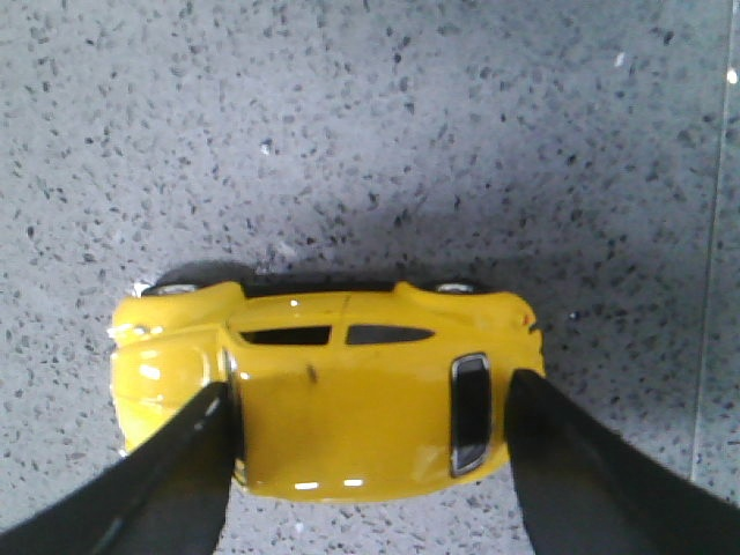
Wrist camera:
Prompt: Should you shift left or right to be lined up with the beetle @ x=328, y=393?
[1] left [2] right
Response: [1]

